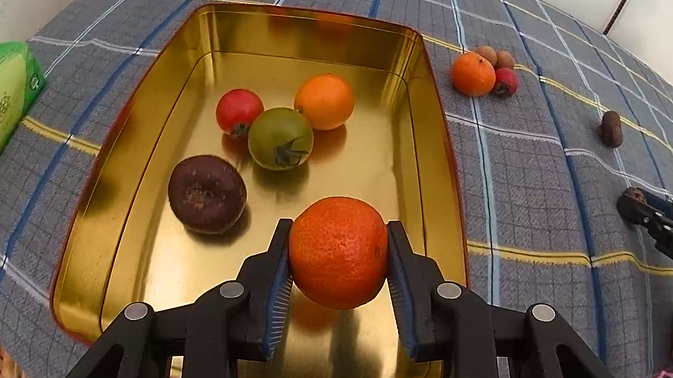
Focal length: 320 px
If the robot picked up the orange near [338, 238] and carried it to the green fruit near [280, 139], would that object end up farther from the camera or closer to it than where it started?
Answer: Farther.
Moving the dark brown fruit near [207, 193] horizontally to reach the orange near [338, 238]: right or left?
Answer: Right.
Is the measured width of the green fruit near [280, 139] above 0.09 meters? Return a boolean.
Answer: False
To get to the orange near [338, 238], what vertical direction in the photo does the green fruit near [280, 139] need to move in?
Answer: Down.
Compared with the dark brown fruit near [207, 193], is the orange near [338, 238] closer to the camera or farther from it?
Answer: Closer.
